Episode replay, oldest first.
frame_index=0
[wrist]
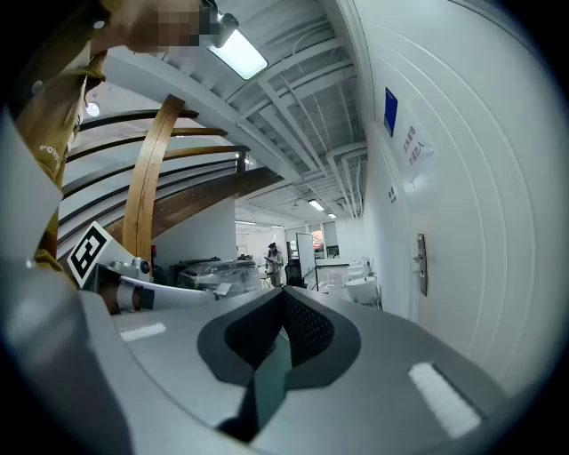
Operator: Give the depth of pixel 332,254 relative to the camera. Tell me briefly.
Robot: Roughly 18.0 feet.
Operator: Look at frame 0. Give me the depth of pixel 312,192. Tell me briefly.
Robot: 12.0 feet, roughly.
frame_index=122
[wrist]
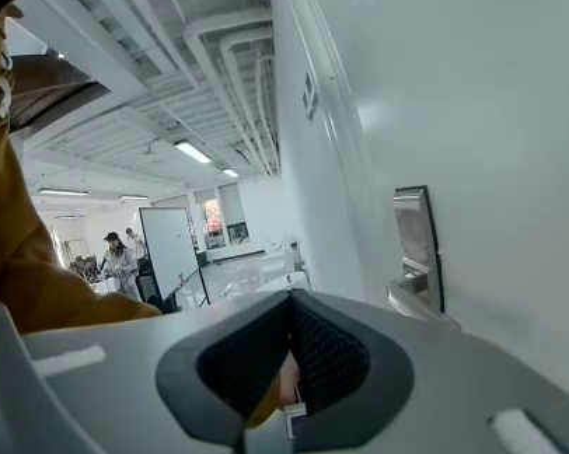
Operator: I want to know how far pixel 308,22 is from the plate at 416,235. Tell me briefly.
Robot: ~1.7 feet
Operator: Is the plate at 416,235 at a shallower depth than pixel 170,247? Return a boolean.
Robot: true
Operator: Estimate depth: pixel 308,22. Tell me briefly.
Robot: About 1.2 feet from the camera.
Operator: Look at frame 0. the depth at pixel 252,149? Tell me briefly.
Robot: 5.0 feet.
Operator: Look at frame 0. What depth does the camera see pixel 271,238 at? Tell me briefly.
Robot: It's about 18.6 feet away.
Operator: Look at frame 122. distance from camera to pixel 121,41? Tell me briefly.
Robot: The camera is 3.3 feet from pixel 121,41.
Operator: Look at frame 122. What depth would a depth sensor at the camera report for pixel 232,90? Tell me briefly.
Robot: Close to 5.4 feet.
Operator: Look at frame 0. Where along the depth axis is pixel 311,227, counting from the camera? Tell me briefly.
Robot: About 18.6 feet.
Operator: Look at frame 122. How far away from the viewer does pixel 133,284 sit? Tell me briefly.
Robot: It's 9.4 feet away.
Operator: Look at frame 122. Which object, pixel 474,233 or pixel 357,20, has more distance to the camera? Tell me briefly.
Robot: Pixel 357,20 is further away.
